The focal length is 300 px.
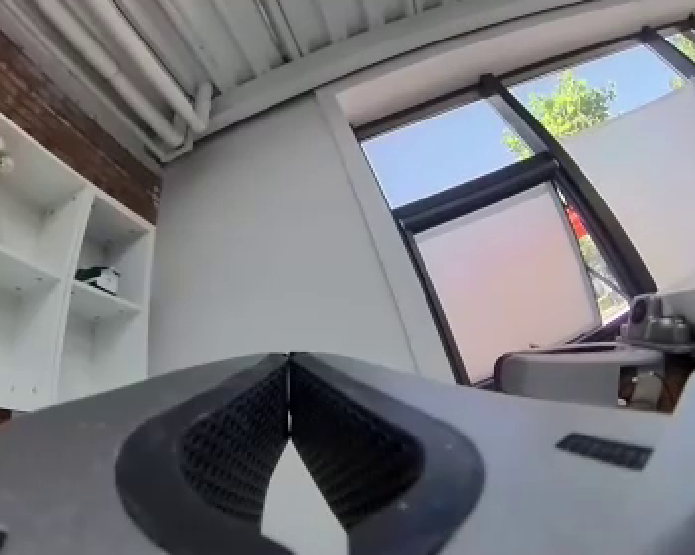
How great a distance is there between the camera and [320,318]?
3.645 ft

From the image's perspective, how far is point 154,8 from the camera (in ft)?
2.92

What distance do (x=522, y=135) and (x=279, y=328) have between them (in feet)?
5.50

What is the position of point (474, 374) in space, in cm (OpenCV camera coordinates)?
(55.5, 43.3, 132.0)

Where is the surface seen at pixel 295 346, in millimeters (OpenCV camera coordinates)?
(-184, 256, 1096)

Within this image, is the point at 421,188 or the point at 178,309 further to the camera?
the point at 421,188

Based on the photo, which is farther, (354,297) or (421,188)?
(421,188)

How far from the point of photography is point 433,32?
4.363 feet

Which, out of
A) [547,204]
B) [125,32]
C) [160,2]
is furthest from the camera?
[547,204]

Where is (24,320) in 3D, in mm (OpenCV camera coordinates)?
(-865, 188, 556)

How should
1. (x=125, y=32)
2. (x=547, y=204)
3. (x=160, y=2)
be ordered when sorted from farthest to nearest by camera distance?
(x=547, y=204) > (x=160, y=2) > (x=125, y=32)

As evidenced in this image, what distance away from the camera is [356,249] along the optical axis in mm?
1166

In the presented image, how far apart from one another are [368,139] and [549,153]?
3.455 feet

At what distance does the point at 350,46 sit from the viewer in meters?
1.38

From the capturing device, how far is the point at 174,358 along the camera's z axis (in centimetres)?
116.3

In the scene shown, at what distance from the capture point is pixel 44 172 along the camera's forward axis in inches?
22.37

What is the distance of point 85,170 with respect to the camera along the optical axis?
965 millimetres

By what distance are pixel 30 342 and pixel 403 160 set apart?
186.2 centimetres

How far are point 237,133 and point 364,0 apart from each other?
1086mm

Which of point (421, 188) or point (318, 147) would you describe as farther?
point (421, 188)

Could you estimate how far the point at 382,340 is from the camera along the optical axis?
1051 mm

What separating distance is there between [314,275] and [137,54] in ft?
3.95

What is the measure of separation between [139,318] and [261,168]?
3.069ft
